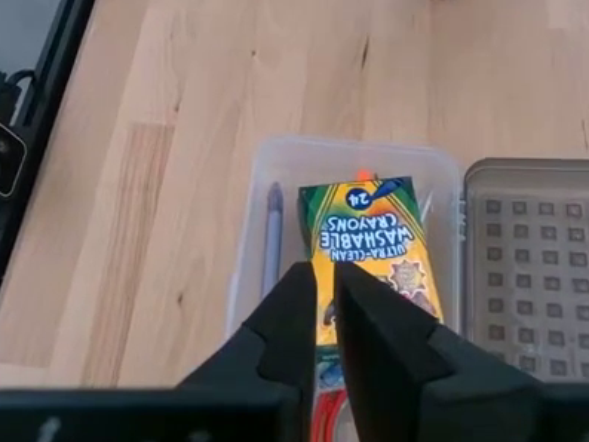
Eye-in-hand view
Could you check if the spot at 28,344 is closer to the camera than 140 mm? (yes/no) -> no
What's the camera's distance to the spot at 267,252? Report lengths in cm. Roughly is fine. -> 33
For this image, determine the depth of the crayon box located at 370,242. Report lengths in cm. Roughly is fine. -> 29
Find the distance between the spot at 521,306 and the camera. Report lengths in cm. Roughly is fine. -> 32
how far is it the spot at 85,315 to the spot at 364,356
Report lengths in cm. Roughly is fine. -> 28
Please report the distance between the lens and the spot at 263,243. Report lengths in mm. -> 334
